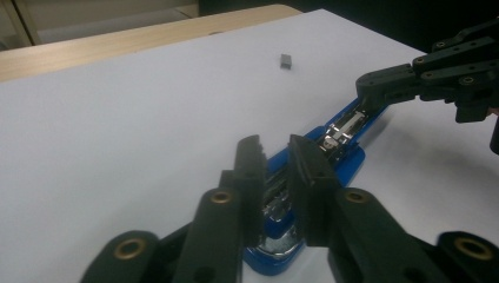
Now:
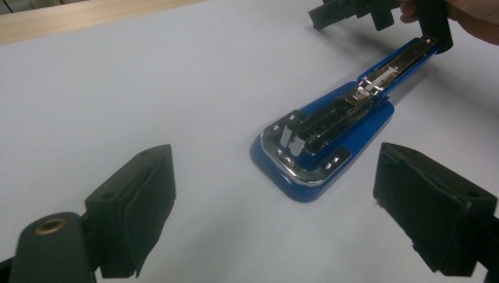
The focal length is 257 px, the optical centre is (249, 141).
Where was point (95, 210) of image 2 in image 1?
on the gripper
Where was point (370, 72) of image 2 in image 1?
[337, 118]
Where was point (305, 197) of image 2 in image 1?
[271, 270]
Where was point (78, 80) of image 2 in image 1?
[12, 138]
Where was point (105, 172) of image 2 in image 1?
[27, 257]
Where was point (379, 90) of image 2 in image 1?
[347, 138]
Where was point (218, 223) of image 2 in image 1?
out of view
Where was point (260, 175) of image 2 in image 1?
hidden
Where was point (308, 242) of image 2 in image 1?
out of view
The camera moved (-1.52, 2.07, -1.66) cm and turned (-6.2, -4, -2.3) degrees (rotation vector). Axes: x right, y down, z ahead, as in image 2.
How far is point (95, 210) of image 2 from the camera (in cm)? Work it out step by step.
Match in image 1: it moves with the camera, so can't triangulate
Estimated depth ≈ 6.3 cm
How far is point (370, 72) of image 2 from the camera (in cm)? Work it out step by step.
Match in image 1: (337, 118)
Lens distortion: small
With the camera's turn undone = (337, 118) rotated by (6.2, 4, 2.3) degrees = (361, 93)
Disparity in y = 93 - 72 = 21 px
Pixels from centre = 93 - 141 = -48 px
Depth = (focal length * move down - pixels from centre * move ahead) / disparity = (257 * 2.07 - (-48) * (-1.66)) / 21 = (531.99 - 79.68) / 21 = 452.31 / 21 = 21.5 cm
